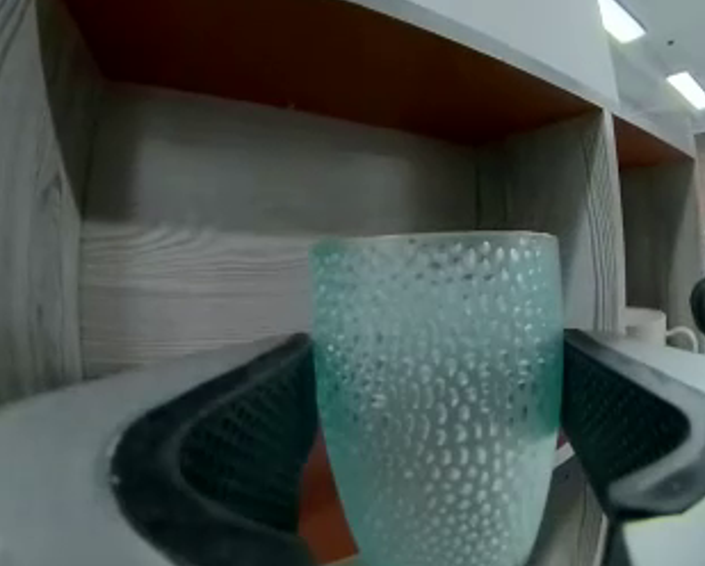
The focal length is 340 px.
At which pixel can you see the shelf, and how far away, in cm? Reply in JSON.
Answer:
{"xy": [197, 229], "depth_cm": 21.5}

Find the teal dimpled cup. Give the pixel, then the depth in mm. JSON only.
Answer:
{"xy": [436, 329], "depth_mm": 86}

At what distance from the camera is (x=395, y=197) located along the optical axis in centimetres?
26.5

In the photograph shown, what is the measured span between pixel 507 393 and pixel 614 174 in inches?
7.16

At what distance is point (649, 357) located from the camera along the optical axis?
78mm

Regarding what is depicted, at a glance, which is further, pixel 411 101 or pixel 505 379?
pixel 411 101

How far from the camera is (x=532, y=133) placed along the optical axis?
224mm

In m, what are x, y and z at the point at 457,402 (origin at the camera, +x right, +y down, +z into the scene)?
(0.025, 0.032, 0.088)

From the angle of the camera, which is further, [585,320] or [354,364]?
[585,320]

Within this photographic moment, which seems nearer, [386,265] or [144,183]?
[386,265]

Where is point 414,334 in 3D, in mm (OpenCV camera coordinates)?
(15, 13, 87)

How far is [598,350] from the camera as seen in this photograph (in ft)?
0.299

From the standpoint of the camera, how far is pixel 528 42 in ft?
1.008

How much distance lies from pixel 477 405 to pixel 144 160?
21.7 centimetres

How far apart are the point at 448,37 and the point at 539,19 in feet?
1.198

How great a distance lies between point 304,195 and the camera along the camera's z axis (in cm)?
23.8

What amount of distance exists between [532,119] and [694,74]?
14.894 ft

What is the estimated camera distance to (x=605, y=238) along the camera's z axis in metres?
0.183

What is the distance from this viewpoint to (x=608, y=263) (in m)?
0.184
